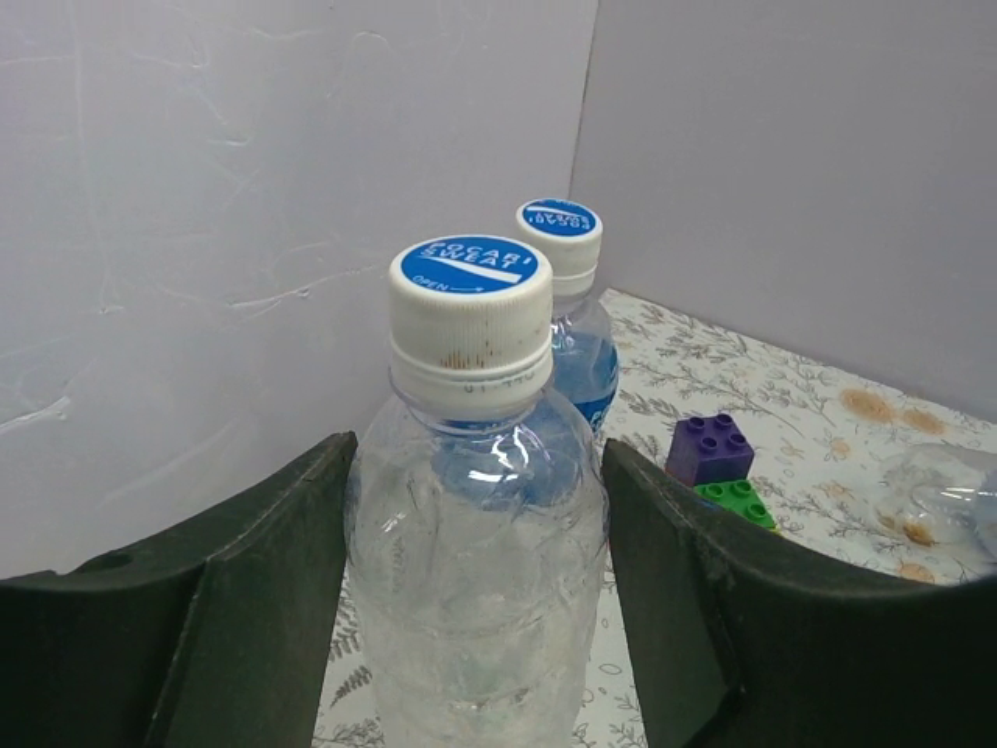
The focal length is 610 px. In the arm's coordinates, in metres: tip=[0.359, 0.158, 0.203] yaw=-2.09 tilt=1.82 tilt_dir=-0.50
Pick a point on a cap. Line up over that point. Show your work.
Cap: pixel (472, 303)
Spot straight below the gripper: (480, 453)
Gap right in the picture ≈ -0.005 m
Gap up in the picture ≈ -0.023 m (measured parallel to the ground, though from here the point appears above the landing spot)
Picture right, in the arm's axes = (cos(yaw), sin(yaw)) = (cos(-2.09), sin(-2.09)) = (-0.496, -0.868)
Picture up, in the arm's axes = (-sin(yaw), cos(yaw)) = (0.868, -0.496)
Move = gap right × picture right + gap up × picture up = -0.005 × (-0.496, -0.868) + (-0.023) × (0.868, -0.496) = (-0.017, 0.016) m
New position = tip + move = (0.359, 0.158) + (-0.017, 0.016) = (0.342, 0.174) m
Distance to move = √((-0.017)² + 0.016²) = 0.023 m
Lined up to begin with (within 0.02 m)? 0.023 ≥ 0.02, so no
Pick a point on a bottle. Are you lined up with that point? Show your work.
Bottle: pixel (475, 497)
Spot straight below the gripper: (480, 453)
Gap right in the picture ≈ -0.002 m
Gap up in the picture ≈ -0.027 m
Picture right, in the arm's axes = (cos(yaw), sin(yaw)) = (cos(-2.09), sin(-2.09)) = (-0.496, -0.868)
Picture up, in the arm's axes = (-sin(yaw), cos(yaw)) = (0.868, -0.496)
Move = gap right × picture right + gap up × picture up = -0.002 × (-0.496, -0.868) + (-0.027) × (0.868, -0.496) = (-0.022, 0.015) m
New position = tip + move = (0.359, 0.158) + (-0.022, 0.015) = (0.337, 0.173) m
Distance to move = √((-0.022)² + 0.015²) = 0.027 m
Lined up (within 0.02 m)? 0.027 ≥ 0.02, so no
